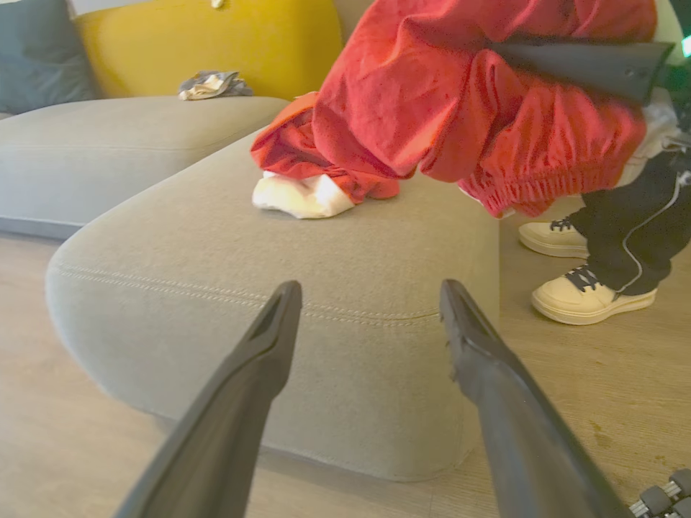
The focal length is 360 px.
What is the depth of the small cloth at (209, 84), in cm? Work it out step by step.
Real span ≈ 19.7 cm
Opposite edges: (180, 87), (244, 82)
Apparent span = √((244 − 180)² + (87 − 82)²) = 64 px
Depth = focal length × real span / apparent span = 360 × 19.7 / 64 = 110.8 cm
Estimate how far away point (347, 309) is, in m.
0.320
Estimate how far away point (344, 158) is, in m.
0.214
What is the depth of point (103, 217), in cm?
46.3
